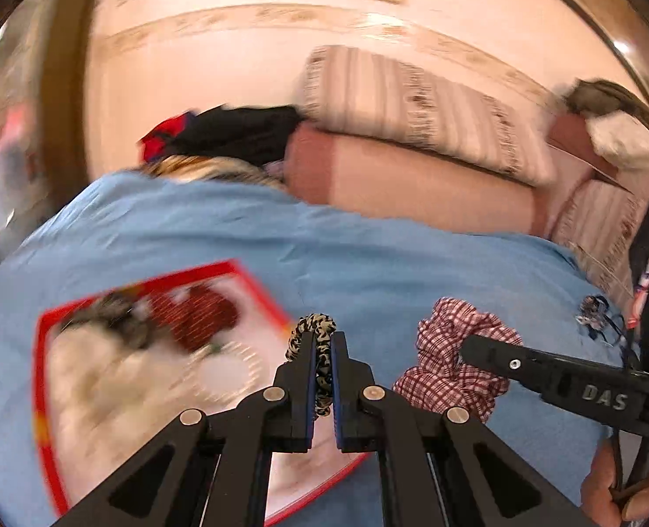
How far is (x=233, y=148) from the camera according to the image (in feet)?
2.03

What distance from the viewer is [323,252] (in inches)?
16.19

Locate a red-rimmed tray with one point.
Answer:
(45, 327)

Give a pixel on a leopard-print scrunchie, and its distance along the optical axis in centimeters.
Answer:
[310, 325], 13.2 centimeters

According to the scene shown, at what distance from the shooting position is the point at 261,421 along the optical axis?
6.3cm

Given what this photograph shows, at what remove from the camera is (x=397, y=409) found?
2.63 inches

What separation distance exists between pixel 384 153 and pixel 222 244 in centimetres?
42.0

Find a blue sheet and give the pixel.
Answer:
(370,257)

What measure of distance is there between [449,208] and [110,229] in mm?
750

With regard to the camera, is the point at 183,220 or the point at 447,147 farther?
the point at 447,147

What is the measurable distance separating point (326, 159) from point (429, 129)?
0.25 meters

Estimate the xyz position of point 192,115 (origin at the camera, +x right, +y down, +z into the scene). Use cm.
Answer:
(-39.9, -44.9, 65.5)

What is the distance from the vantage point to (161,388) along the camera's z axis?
15.0 centimetres

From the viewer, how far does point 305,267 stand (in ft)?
1.25

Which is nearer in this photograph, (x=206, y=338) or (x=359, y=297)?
(x=206, y=338)

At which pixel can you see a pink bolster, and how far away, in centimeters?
(412, 182), 60.0 centimeters

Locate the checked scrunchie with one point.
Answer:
[453,350]

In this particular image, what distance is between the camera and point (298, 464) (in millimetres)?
155

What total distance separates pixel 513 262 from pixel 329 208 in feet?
1.47

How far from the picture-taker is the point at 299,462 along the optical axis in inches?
6.16

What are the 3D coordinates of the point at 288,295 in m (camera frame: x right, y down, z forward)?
(-0.043, 0.039, 0.324)

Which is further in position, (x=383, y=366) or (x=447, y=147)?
(x=447, y=147)
